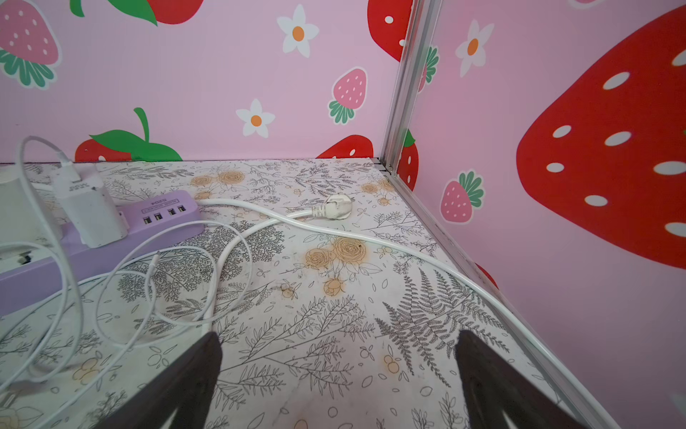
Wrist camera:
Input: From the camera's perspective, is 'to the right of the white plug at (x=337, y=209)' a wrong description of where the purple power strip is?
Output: yes
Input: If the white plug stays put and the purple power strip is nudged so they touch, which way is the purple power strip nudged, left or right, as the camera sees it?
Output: right
